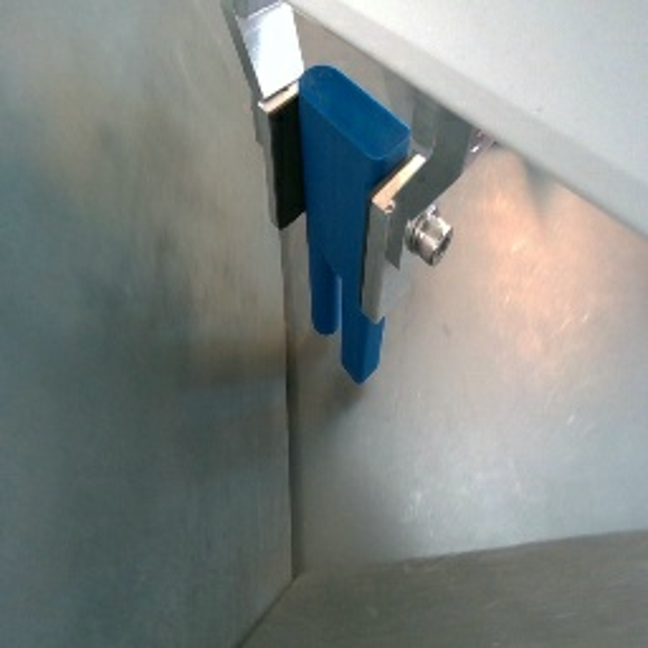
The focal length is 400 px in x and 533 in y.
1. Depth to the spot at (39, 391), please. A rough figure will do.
The spot at (39, 391) sits about 12 centimetres away.
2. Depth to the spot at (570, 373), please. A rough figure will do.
The spot at (570, 373) sits about 21 centimetres away.
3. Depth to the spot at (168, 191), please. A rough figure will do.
The spot at (168, 191) sits about 19 centimetres away.
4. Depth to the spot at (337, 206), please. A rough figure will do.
The spot at (337, 206) sits about 13 centimetres away.
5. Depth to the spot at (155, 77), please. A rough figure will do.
The spot at (155, 77) sits about 21 centimetres away.
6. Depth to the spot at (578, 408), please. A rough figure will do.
The spot at (578, 408) sits about 20 centimetres away.
